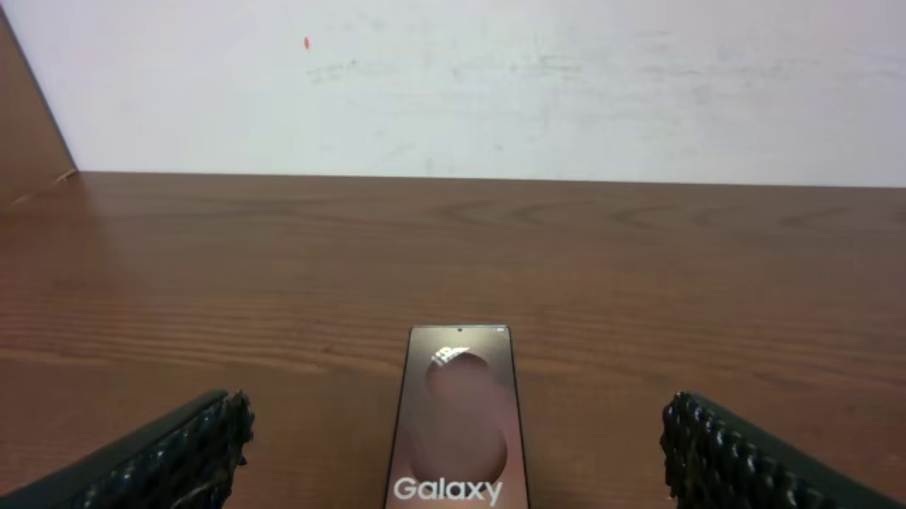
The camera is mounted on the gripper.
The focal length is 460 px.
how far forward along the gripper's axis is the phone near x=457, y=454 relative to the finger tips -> 4.4 inches.
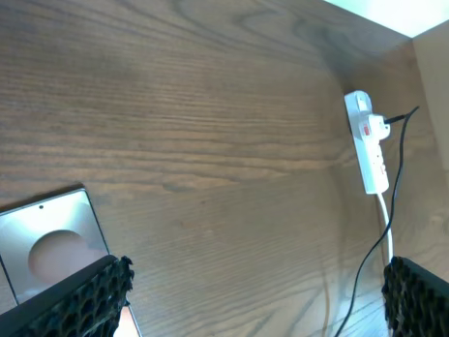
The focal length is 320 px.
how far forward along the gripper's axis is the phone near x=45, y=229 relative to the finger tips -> 5.8 inches.
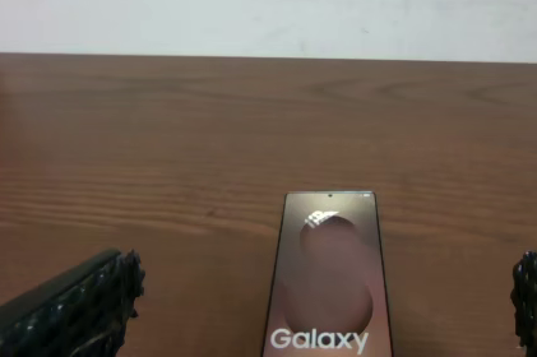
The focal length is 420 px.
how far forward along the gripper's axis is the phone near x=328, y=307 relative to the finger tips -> 4.4 inches.
